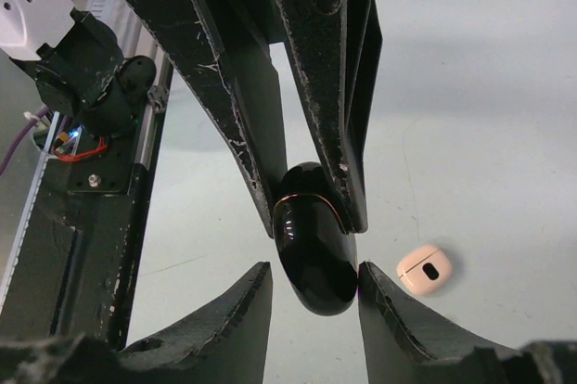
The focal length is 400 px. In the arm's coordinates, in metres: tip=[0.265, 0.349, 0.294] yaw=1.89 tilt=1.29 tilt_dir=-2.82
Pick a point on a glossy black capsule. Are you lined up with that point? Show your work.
Glossy black capsule: at (316, 246)
Going straight down, the gripper lands at: (314, 270)
Offset right in the image ~ 0.000 m
Offset up in the image ~ 0.000 m
Image right, in the arm's axes = (cos(yaw), sin(yaw)) = (cos(1.89), sin(1.89)) = (-0.314, 0.949)
Image up, in the arm's axes = (-sin(yaw), cos(yaw)) = (-0.949, -0.314)
Move = offset right * image right + offset up * image up = 0.000 * (-0.314, 0.949) + 0.000 * (-0.949, -0.314) = (0.000, 0.000) m
Goal = tip + move = (0.265, 0.349) + (0.000, 0.000) = (0.265, 0.349) m
Distance to move = sqrt(0.000**2 + 0.000**2) = 0.000 m
Lined up (within 0.02 m)? 0.000 < 0.02, so yes
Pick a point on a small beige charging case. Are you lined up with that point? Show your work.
Small beige charging case: at (426, 266)
Going straight down, the gripper lands at: (314, 270)
Offset right in the image ~ 0.117 m
Offset up in the image ~ 0.078 m
Image right, in the arm's axes = (cos(yaw), sin(yaw)) = (cos(1.89), sin(1.89)) = (-0.314, 0.949)
Image up, in the arm's axes = (-sin(yaw), cos(yaw)) = (-0.949, -0.314)
Move = offset right * image right + offset up * image up = 0.117 * (-0.314, 0.949) + 0.078 * (-0.949, -0.314) = (-0.111, 0.087) m
Goal = tip + move = (0.265, 0.349) + (-0.111, 0.087) = (0.154, 0.436) m
Distance to move = sqrt((-0.111)**2 + 0.087**2) = 0.141 m
Lined up (within 0.02 m)? 0.141 >= 0.02, so no
